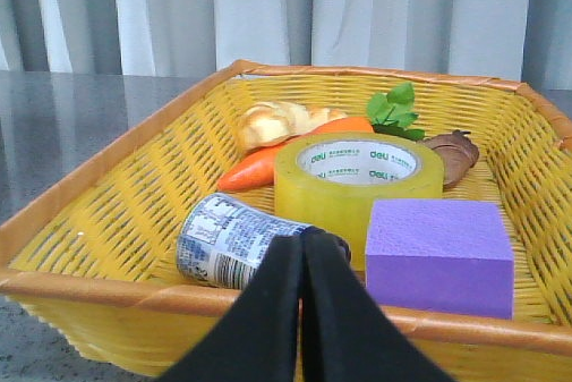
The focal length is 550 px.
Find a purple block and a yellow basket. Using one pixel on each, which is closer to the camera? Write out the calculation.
Purple block: pixel (440, 238), depth ≈ 25.0 cm
Yellow basket: pixel (91, 210), depth ≈ 29.2 cm
Depths: 25.0 < 29.2
Answer: purple block
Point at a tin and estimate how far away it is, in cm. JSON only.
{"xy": [232, 240], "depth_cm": 28.7}
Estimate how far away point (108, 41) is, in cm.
81.2
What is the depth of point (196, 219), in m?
0.303
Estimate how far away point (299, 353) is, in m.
0.108
